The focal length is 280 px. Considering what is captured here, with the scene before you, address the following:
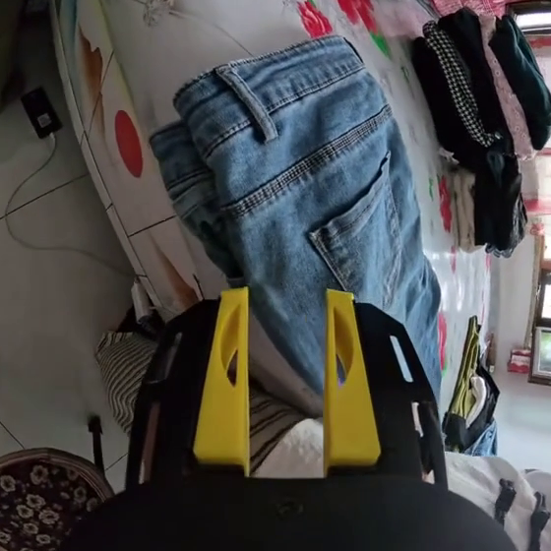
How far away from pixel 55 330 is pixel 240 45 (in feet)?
2.820

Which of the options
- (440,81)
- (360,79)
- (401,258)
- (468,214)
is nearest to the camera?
(360,79)

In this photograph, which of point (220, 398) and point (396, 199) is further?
point (396, 199)

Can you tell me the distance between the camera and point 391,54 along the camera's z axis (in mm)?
370

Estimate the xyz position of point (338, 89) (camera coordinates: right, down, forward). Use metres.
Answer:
(0.046, -0.144, 0.182)

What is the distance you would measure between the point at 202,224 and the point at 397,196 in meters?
0.201

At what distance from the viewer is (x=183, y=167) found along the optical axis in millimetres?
151

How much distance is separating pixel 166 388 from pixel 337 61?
24.7 centimetres

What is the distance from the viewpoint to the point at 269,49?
175 millimetres

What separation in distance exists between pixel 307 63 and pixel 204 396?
0.704 feet

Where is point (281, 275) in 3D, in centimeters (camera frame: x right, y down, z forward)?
(0.4, 0.0, 17.1)

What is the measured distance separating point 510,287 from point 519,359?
2.451ft

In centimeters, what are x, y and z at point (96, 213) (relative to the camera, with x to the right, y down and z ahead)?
(-54.4, -19.4, 73.5)

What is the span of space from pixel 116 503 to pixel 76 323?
87.5cm

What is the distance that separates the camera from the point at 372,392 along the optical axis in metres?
0.073

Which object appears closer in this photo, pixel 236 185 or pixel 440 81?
pixel 236 185

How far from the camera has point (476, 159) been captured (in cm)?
55.3

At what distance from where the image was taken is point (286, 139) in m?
0.160

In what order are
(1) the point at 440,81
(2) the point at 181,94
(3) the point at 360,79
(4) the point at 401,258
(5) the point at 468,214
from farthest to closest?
(5) the point at 468,214
(1) the point at 440,81
(4) the point at 401,258
(3) the point at 360,79
(2) the point at 181,94

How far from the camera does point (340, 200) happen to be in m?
0.191

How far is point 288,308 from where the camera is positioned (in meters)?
0.178

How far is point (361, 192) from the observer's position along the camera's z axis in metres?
0.202

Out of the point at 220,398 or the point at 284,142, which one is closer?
the point at 220,398
